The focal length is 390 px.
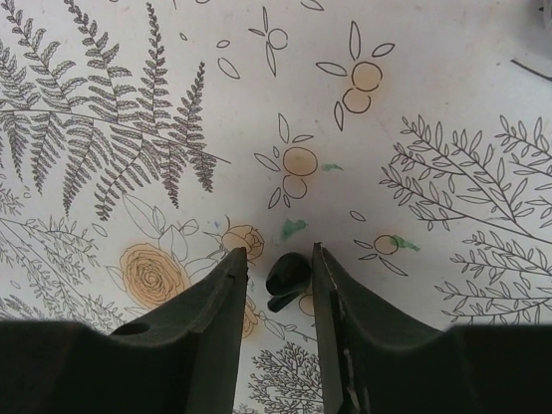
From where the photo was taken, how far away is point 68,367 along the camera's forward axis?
0.108 ft

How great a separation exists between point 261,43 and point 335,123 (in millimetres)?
36

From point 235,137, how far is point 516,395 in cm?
12.8

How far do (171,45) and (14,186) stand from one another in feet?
0.407

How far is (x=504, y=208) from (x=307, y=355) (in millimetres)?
102

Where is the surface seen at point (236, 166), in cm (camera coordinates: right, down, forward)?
(-1.5, -1.5, 15.1)

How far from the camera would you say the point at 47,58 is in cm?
16.5

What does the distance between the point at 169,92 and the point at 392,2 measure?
84 mm

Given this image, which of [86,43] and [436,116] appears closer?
[436,116]

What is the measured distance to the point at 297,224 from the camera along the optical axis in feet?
0.492

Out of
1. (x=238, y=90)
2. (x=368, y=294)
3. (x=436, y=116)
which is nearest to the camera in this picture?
(x=368, y=294)

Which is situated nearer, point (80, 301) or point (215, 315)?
point (215, 315)

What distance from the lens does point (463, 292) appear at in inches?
5.36

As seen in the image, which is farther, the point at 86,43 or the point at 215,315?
the point at 86,43

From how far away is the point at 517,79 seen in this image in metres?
0.108

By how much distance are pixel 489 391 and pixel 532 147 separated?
106 millimetres

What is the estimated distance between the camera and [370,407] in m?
0.061

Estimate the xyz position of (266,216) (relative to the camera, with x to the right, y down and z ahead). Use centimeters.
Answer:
(-0.4, 0.4, 15.4)

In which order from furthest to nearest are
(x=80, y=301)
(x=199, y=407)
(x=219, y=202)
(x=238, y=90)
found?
1. (x=80, y=301)
2. (x=219, y=202)
3. (x=238, y=90)
4. (x=199, y=407)

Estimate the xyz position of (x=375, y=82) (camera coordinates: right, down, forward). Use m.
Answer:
(0.031, -0.039, 0.122)

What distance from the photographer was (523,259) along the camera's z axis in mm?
125

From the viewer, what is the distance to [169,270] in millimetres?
184

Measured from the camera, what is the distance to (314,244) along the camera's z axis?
15.0 cm
